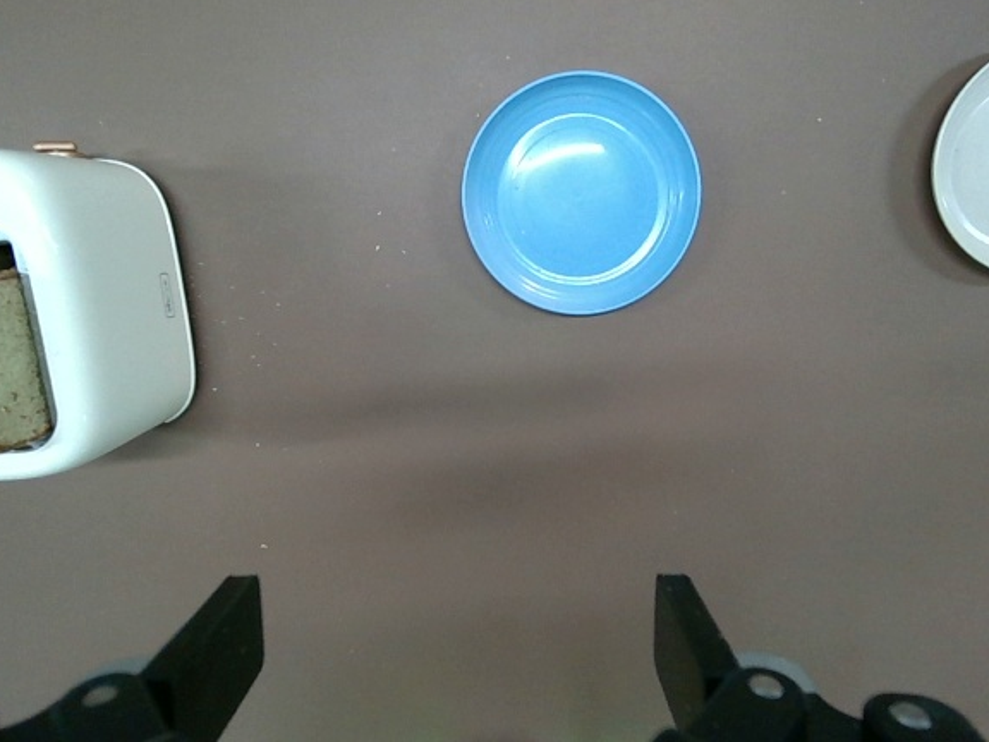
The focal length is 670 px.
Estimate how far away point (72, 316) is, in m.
0.438
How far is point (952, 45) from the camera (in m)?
0.551
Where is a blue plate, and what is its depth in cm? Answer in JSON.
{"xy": [584, 170], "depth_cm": 56.2}
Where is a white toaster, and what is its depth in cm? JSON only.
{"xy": [83, 227], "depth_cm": 44.9}
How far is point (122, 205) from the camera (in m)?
0.500
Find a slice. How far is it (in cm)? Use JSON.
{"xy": [0, 414], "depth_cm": 41.7}
